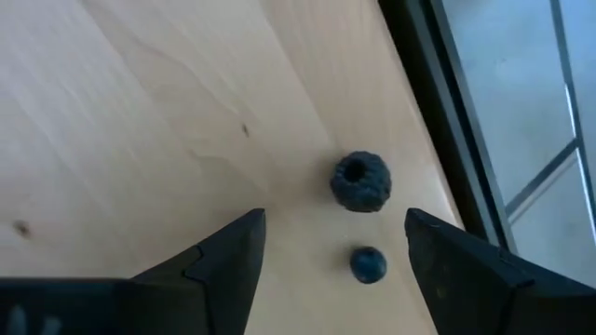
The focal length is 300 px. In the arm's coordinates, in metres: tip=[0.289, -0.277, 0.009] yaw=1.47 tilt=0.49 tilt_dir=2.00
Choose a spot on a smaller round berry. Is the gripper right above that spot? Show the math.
Smaller round berry: pixel (368, 265)
Going straight down, the gripper lands at: (315, 216)
Offset right in the picture ≈ 0.021 m
Offset up in the picture ≈ -0.022 m
Picture right, in the arm's axes = (cos(yaw), sin(yaw)) = (cos(1.47), sin(1.47)) = (0.101, 0.995)
Picture up, in the arm's axes = (-sin(yaw), cos(yaw)) = (-0.995, 0.101)
Move = offset right × picture right + offset up × picture up = 0.021 × (0.101, 0.995) + (-0.022) × (-0.995, 0.101) = (0.024, 0.019) m
Goal = tip + move = (0.289, -0.277) + (0.024, 0.019) = (0.313, -0.258) m
Distance to move = √(0.024² + 0.019²) = 0.031 m
Lined up (within 0.02 m)? 0.031 ≥ 0.02, so no
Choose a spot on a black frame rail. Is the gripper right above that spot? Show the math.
Black frame rail: pixel (438, 121)
Going straight down, the gripper lands at: (315, 216)
Offset right in the picture ≈ 0.064 m
Offset up in the picture ≈ 0.039 m
Picture right, in the arm's axes = (cos(yaw), sin(yaw)) = (cos(1.47), sin(1.47)) = (0.101, 0.995)
Picture up, in the arm's axes = (-sin(yaw), cos(yaw)) = (-0.995, 0.101)
Move = offset right × picture right + offset up × picture up = 0.064 × (0.101, 0.995) + 0.039 × (-0.995, 0.101) = (-0.032, 0.068) m
Goal = tip + move = (0.289, -0.277) + (-0.032, 0.068) = (0.257, -0.209) m
Distance to move = √((-0.032)² + 0.068²) = 0.075 m
Lined up (within 0.02 m)? 0.075 ≥ 0.02, so no
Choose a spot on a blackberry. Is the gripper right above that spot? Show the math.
Blackberry: pixel (360, 181)
Going straight down, the gripper lands at: (315, 216)
Offset right in the picture ≈ 0.013 m
Offset up in the picture ≈ 0.015 m
Picture right, in the arm's axes = (cos(yaw), sin(yaw)) = (cos(1.47), sin(1.47)) = (0.101, 0.995)
Picture up, in the arm's axes = (-sin(yaw), cos(yaw)) = (-0.995, 0.101)
Move = offset right × picture right + offset up × picture up = 0.013 × (0.101, 0.995) + 0.015 × (-0.995, 0.101) = (-0.014, 0.014) m
Goal = tip + move = (0.289, -0.277) + (-0.014, 0.014) = (0.275, -0.263) m
Distance to move = √((-0.014)² + 0.014²) = 0.01980 m
Lined up (within 0.02 m)? 0.01980 < 0.02, so yes
